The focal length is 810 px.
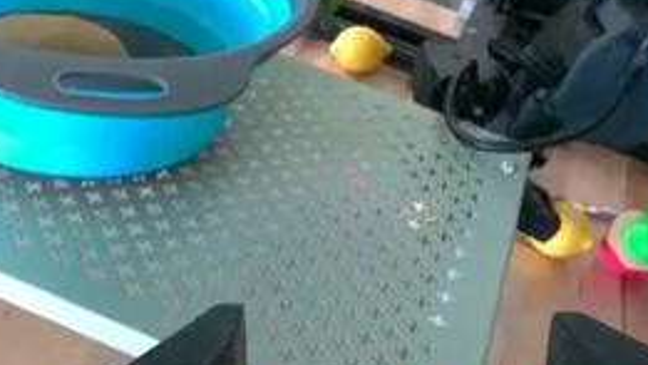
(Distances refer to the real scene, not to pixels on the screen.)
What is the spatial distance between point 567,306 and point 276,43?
0.37m

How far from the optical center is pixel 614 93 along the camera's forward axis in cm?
44.5

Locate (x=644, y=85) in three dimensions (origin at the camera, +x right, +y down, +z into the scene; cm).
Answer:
(17.6, -5.3, 44.4)

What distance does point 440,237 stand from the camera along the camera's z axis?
0.37 m

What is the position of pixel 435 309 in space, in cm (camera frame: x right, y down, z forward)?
(4.6, 5.3, 33.2)

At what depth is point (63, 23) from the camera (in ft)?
1.22

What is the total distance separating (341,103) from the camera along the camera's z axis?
443mm

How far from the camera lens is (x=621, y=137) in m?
0.46

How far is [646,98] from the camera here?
44.7 centimetres

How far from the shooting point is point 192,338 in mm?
95

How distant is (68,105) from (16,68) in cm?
2.1

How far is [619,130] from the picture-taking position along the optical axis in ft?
1.50

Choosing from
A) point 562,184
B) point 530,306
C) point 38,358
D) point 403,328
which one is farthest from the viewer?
point 562,184

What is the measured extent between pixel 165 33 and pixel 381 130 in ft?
0.41

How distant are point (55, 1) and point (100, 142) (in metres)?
0.14

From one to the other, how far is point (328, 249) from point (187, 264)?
0.206ft

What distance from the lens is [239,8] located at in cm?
40.1

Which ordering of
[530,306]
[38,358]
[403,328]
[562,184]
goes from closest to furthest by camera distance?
[403,328]
[38,358]
[530,306]
[562,184]

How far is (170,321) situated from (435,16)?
68.1 centimetres

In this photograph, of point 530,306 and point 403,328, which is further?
point 530,306

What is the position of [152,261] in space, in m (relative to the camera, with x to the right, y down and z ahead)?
(-0.068, 0.032, 0.316)

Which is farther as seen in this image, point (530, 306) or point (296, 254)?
point (530, 306)

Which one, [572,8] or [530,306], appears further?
[530,306]
